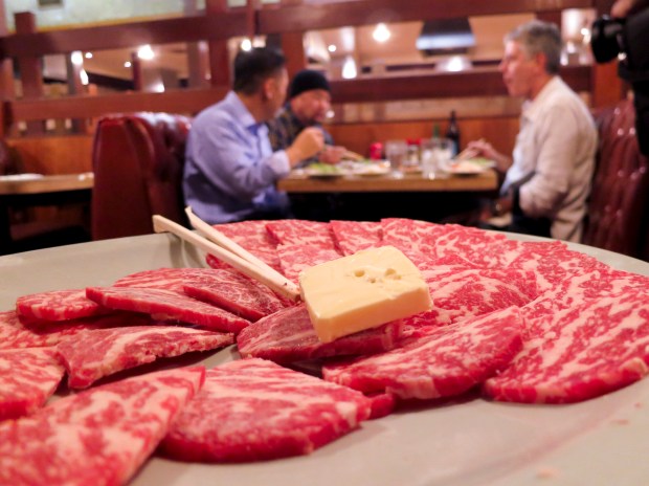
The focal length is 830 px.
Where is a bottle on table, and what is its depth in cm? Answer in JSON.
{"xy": [453, 133], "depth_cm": 395.1}
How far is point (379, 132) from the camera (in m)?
4.095
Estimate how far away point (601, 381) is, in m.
1.045
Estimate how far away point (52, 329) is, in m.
1.256
